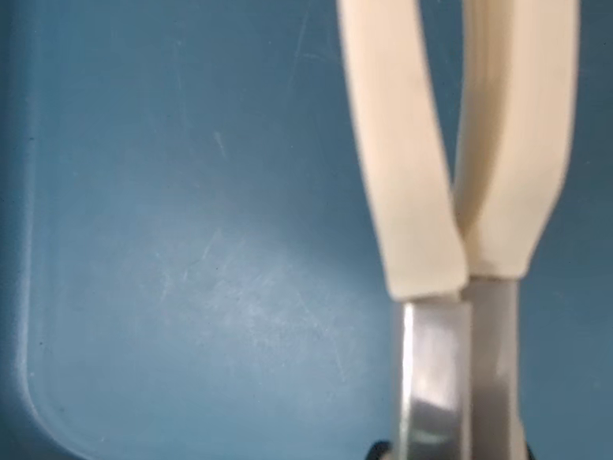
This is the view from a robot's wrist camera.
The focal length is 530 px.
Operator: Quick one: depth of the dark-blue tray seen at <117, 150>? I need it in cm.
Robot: 14.8 cm.
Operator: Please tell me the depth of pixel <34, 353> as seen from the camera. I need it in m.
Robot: 0.166 m.
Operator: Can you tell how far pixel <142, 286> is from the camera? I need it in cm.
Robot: 15.7 cm.
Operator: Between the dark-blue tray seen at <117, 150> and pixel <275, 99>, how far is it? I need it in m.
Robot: 0.041 m.
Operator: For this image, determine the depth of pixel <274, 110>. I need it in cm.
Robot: 13.9 cm.
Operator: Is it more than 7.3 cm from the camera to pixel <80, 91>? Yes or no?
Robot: Yes.
